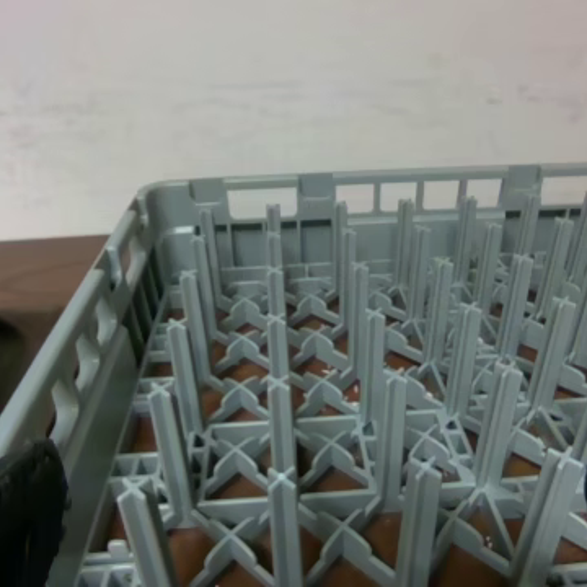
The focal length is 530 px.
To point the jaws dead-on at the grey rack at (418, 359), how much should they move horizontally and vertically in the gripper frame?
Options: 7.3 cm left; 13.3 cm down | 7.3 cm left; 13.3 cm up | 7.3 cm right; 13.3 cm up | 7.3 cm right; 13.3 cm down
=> 7.3 cm right; 13.3 cm down
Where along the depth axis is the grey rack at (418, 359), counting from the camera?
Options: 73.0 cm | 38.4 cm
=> 38.4 cm
